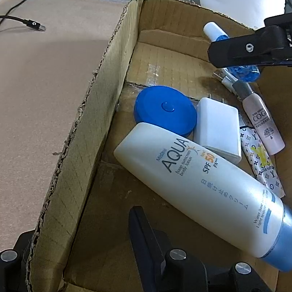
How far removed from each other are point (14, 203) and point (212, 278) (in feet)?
0.400

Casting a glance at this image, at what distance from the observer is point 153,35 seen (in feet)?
0.762

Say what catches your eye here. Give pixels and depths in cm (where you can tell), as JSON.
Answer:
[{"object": "round blue lidded container", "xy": [165, 110], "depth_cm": 16.6}, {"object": "white plug adapter", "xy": [219, 128], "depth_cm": 15.7}, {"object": "blue cap", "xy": [288, 241]}, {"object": "slim monogram-patterned tube", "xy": [262, 164], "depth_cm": 16.7}, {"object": "pale pink spray bottle", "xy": [262, 124], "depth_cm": 17.7}]

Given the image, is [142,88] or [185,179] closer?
[185,179]

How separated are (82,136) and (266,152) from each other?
155 mm

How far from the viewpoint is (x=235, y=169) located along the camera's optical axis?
13.2 cm

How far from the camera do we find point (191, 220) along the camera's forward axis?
0.452 feet

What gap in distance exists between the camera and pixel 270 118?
0.576 feet

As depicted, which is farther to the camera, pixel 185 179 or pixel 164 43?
pixel 164 43

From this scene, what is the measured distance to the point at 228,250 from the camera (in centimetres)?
13.1

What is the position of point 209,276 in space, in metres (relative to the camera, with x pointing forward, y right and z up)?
(0.071, 0.027, -0.047)

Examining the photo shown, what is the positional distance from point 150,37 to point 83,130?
0.184 meters

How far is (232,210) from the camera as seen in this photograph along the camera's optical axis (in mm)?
116

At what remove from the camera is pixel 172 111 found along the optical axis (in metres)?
0.167

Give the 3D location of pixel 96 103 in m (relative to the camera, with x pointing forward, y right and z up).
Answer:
(0.108, -0.025, 0.022)

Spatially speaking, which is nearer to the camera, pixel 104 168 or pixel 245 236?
pixel 245 236

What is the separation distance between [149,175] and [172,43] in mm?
175

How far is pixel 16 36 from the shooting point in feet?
0.716
